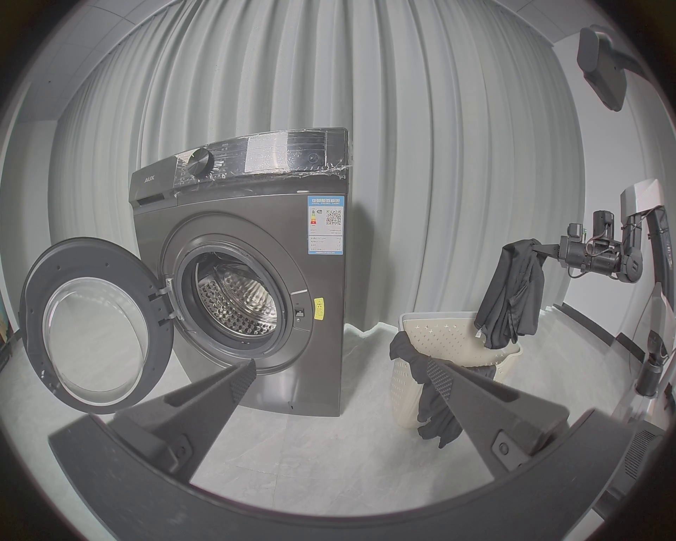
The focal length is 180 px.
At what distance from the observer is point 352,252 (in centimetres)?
95.2

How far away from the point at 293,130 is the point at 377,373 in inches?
36.54

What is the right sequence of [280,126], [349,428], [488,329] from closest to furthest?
[488,329]
[349,428]
[280,126]

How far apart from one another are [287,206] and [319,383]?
0.480 m

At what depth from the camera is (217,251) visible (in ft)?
1.193

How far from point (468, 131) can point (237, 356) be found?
1.403 metres

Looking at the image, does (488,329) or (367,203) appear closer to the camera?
(488,329)

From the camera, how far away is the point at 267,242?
0.358 meters

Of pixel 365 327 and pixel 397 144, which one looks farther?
pixel 365 327

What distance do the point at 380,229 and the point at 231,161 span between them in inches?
28.28

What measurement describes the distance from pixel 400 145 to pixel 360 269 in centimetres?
68.1

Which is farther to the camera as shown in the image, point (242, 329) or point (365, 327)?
point (365, 327)

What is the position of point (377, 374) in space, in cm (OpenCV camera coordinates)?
(18.7, 48.5, 76.7)

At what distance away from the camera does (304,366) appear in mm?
460

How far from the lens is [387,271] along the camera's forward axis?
1015 mm

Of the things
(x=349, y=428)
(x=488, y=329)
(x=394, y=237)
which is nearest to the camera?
(x=488, y=329)

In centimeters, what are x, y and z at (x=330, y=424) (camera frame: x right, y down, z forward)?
(-2.6, 56.0, 54.0)

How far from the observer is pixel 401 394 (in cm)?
50.1

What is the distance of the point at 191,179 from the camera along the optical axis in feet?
0.976

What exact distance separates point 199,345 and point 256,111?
1.022 m

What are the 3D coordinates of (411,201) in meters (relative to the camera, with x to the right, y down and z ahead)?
(0.371, -0.342, 0.845)

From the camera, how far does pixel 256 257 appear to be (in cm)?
37.5

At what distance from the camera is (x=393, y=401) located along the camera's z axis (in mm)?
591
